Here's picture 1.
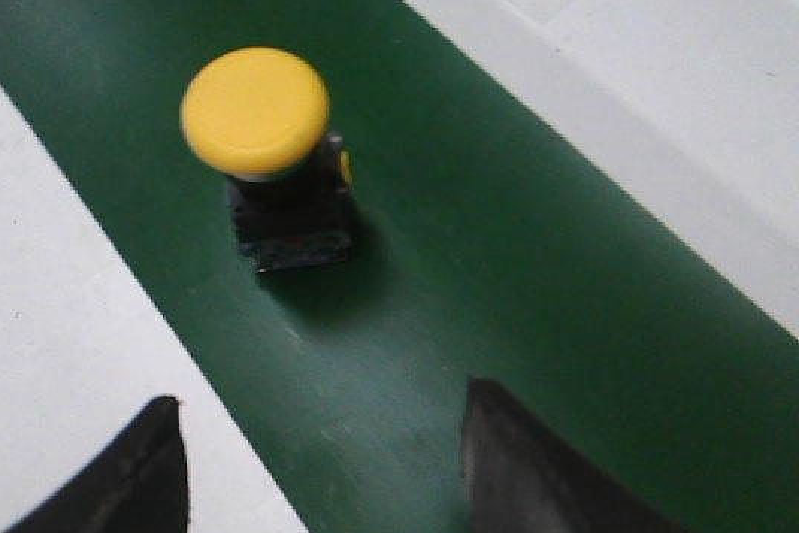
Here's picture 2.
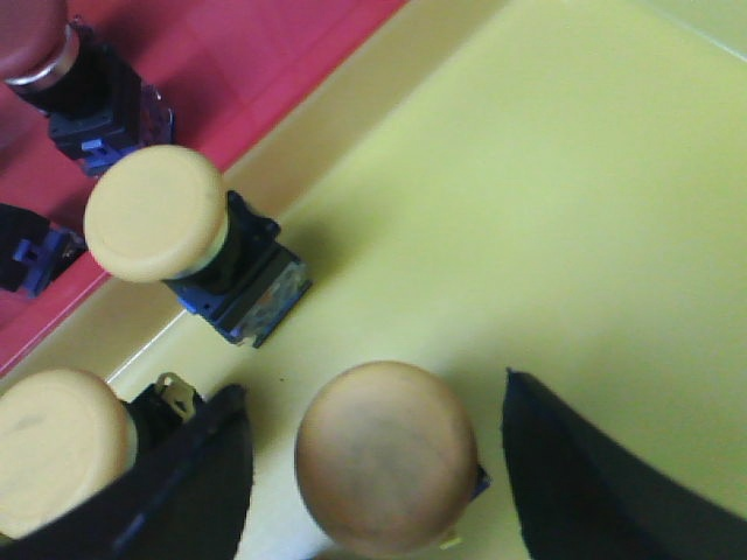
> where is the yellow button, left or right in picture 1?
left
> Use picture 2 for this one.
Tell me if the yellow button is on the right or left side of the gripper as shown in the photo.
left
